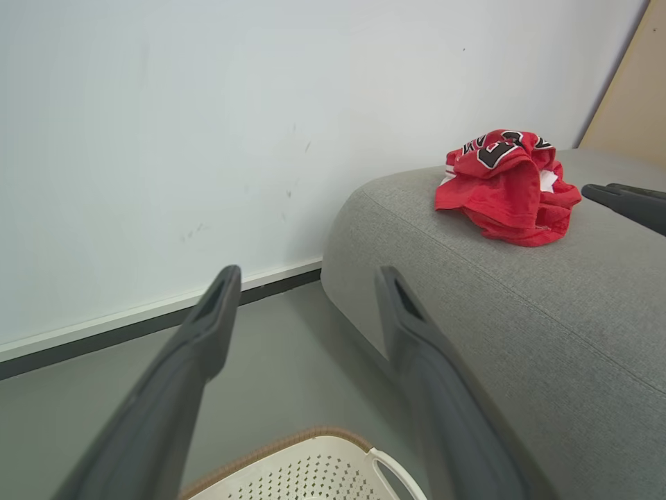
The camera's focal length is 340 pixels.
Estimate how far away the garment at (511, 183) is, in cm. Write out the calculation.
Physical size ≈ 13.7 cm
Edges: (494, 238), (528, 133)
Apparent size = sqrt((528 - 494)^2 + (238 - 133)^2) = 110 px
Distance = focal length * physical size / apparent size = 340 * 13.7 / 110 = 42.3 cm
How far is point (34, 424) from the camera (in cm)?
47.9
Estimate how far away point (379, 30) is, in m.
0.57
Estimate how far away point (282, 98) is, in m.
0.54
